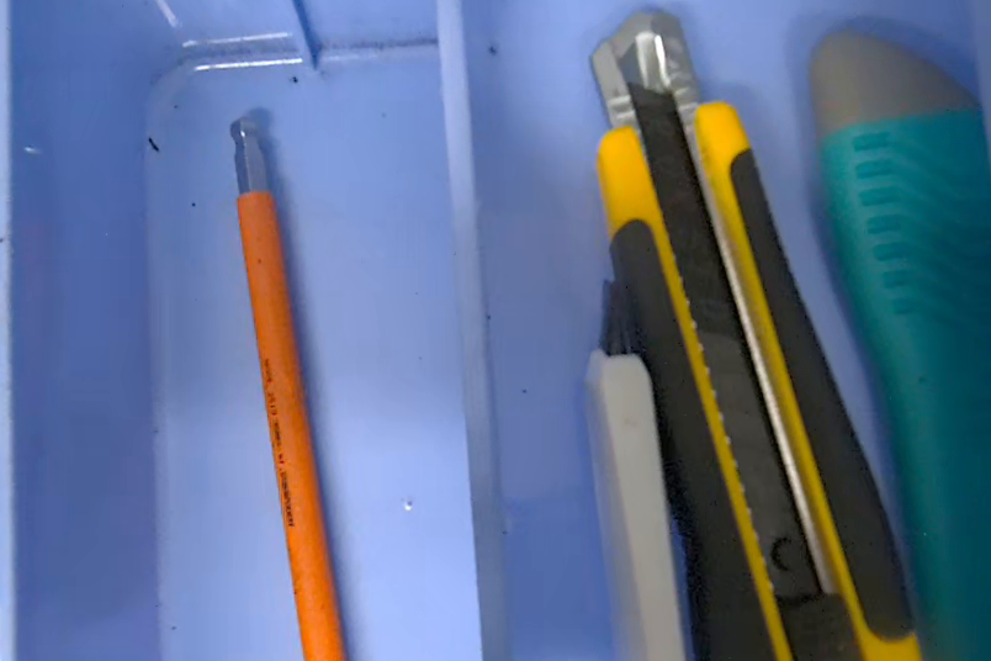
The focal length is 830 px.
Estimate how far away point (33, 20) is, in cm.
18.1
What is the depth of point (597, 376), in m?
0.147
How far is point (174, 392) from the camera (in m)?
0.233
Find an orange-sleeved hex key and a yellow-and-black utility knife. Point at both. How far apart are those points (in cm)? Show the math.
Orange-sleeved hex key: pixel (260, 222), depth ≈ 23.0 cm
Yellow-and-black utility knife: pixel (803, 613), depth ≈ 14.2 cm
Offset across the image ≈ 14.5 cm
Depth offset = 23.0 - 14.2 = 8.8 cm
Distance = √(offset across the image² + depth offset²) = √(14.5² + 8.8²) = 17.0 cm
